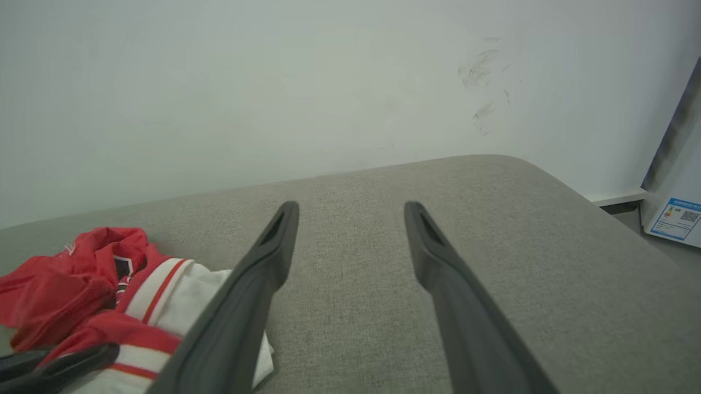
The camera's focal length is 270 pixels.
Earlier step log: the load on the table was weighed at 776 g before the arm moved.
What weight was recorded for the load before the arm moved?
776 g

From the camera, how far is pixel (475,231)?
Close to 29.8 cm.

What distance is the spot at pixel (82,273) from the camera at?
Its depth is about 22.7 cm.

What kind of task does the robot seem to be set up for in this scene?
Handling or folding clothing

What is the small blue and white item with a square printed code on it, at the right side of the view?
A label or sticker

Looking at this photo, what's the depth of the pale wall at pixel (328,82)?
Its depth is about 54.0 cm.

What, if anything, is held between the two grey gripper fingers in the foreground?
The two grey fingers are open and hold nothing between them.

